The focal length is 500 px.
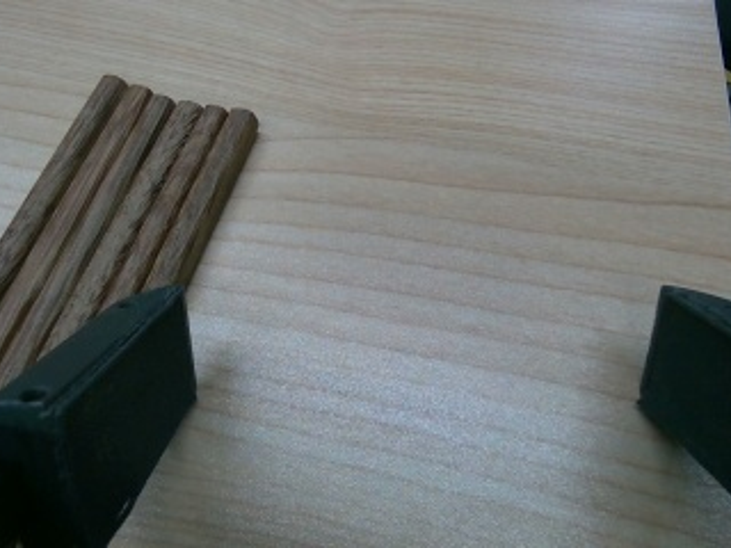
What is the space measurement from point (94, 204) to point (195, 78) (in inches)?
1.96

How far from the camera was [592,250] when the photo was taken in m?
0.11

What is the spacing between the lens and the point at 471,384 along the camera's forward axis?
9.9 cm

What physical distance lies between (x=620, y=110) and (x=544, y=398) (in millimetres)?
83

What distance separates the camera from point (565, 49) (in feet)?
0.47

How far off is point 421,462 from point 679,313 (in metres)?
0.05

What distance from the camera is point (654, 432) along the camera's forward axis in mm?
94

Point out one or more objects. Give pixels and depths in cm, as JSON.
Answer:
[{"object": "chopsticks", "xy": [108, 215], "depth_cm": 11.1}]

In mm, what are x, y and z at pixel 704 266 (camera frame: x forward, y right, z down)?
(110, 77, -2)

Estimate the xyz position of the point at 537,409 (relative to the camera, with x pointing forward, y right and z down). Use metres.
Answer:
(0.096, 0.034, 0.027)

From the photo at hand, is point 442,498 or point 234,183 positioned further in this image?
point 234,183

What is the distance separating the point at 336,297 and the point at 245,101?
0.07 metres

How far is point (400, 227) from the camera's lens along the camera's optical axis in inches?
4.56

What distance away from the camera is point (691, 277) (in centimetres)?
10.9

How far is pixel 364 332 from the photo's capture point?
104 millimetres

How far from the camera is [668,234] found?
0.373 ft

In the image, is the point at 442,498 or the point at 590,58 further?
the point at 590,58

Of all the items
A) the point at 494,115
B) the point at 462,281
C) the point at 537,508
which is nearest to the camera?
the point at 537,508
